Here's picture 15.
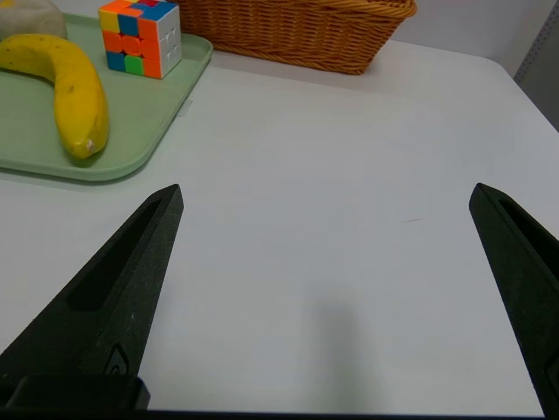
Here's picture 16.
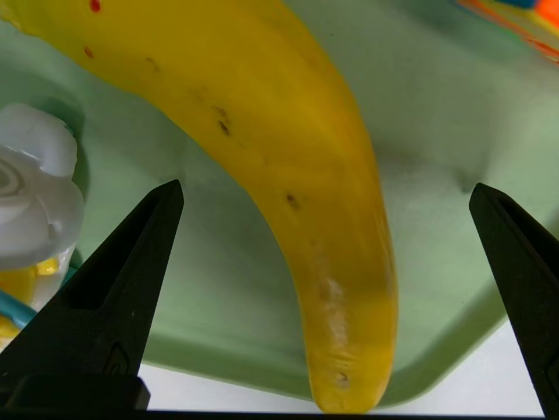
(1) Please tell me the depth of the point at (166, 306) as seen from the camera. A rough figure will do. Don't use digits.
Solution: One hundred sixty-five millimetres
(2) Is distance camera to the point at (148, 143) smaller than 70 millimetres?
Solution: Nope
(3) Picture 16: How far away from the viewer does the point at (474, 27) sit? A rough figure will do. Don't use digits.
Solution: Ninety-eight millimetres
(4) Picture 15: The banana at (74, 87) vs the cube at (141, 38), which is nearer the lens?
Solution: The banana
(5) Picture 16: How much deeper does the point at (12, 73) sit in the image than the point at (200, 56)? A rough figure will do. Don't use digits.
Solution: Thirty-three millimetres
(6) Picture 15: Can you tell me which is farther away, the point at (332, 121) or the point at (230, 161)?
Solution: The point at (332, 121)
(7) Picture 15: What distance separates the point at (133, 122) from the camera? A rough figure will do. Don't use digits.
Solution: Three hundred eleven millimetres
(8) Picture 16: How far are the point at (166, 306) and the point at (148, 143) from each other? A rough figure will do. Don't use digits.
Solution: Seventy-seven millimetres
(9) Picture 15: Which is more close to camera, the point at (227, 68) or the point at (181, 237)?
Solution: The point at (181, 237)
